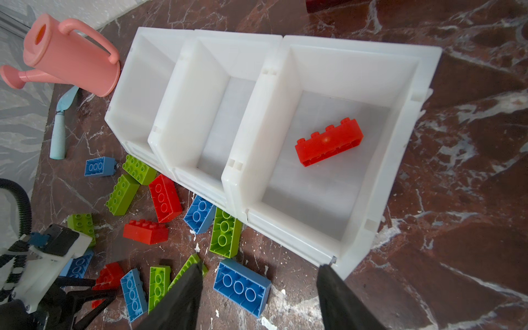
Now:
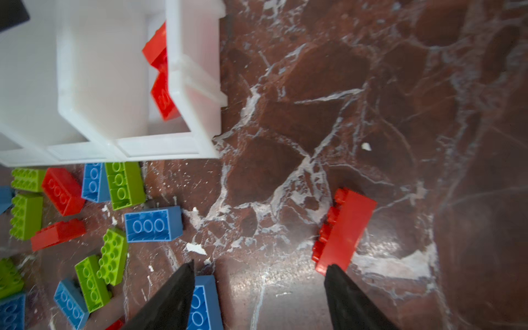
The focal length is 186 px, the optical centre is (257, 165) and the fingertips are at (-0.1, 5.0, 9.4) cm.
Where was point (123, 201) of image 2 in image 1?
[221, 248]
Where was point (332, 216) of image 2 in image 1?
out of view
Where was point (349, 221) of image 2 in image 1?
out of view
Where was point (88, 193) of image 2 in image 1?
[191, 219]
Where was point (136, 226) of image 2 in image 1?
[226, 279]
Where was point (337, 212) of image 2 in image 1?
out of view
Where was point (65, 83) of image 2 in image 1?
[239, 158]
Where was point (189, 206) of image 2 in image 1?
[279, 285]
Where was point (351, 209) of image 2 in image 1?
out of view
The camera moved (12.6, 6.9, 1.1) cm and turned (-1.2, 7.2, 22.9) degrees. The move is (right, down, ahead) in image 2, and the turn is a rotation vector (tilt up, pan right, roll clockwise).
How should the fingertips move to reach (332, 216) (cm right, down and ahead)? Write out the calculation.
Same point in image 1: out of view, so can't triangulate
Depth ≈ 14.5 cm
Right of the camera ≈ 5.9 cm
Down from the camera ≈ 3.7 cm
From the fingertips = (right, down, depth) − fingertips = (5.9, 3.7, 14.5) − (-0.1, 5.0, 9.4) = (6.0, -1.3, 5.1) cm
If I closed now, would that point be between the fingertips? no
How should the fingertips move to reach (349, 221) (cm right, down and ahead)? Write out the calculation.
Same point in image 1: out of view, so can't triangulate
Depth ≈ 13.5 cm
Right of the camera ≈ 6.7 cm
Down from the camera ≈ 3.8 cm
From the fingertips = (right, down, depth) − fingertips = (6.7, 3.8, 13.5) − (-0.1, 5.0, 9.4) = (6.8, -1.2, 4.1) cm
If I closed now, would that point be between the fingertips? no
